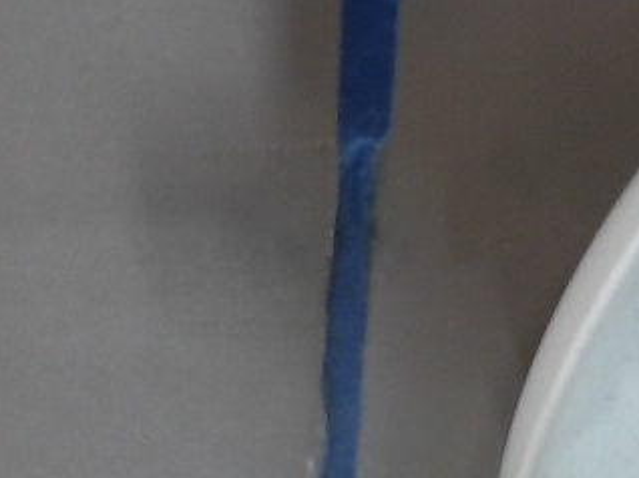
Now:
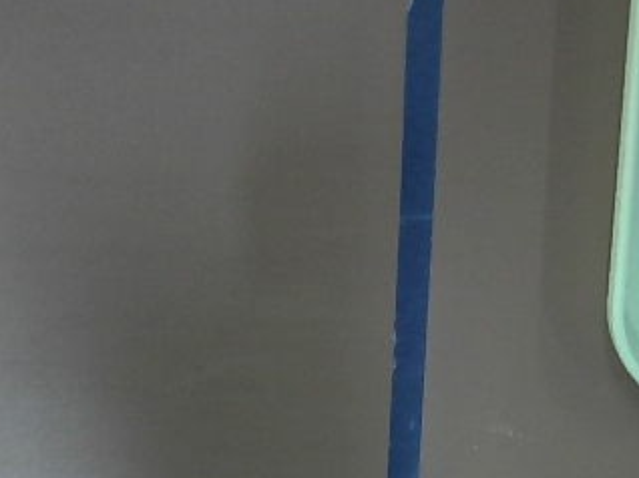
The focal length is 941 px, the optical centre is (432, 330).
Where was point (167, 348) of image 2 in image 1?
out of view
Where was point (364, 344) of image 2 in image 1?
out of view
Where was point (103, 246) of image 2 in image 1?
out of view
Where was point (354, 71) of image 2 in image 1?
out of view
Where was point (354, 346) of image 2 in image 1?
out of view
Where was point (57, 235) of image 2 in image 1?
out of view
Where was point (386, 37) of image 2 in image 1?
out of view
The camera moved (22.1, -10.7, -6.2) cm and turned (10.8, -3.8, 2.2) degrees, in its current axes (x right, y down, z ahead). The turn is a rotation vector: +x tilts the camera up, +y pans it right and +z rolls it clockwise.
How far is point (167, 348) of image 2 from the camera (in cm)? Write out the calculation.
In image 1: out of view, so can't triangulate
Depth by eye ~ 26.2 cm
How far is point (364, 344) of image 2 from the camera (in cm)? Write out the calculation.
In image 1: out of view, so can't triangulate
Depth by eye ~ 27.3 cm
